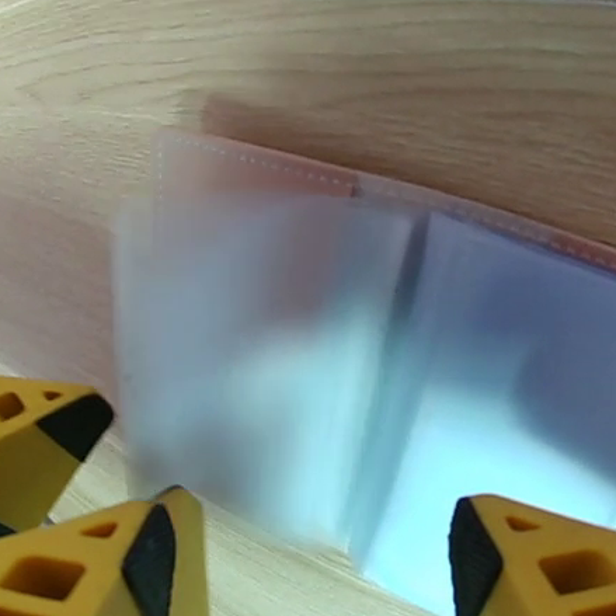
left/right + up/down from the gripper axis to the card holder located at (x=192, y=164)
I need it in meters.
Move the gripper 0.03 m left and 0.03 m up.
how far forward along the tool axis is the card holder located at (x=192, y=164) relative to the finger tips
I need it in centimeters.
Still 10 cm.
